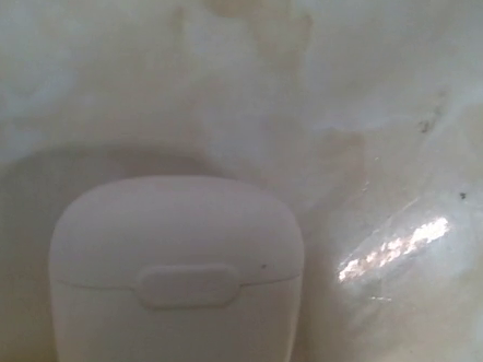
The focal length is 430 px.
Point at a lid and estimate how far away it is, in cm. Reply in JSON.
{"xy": [133, 228], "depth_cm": 6.9}
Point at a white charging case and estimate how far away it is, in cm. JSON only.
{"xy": [175, 270], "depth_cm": 7.0}
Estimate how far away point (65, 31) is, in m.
0.076
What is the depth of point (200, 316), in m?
0.072
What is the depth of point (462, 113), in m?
0.094
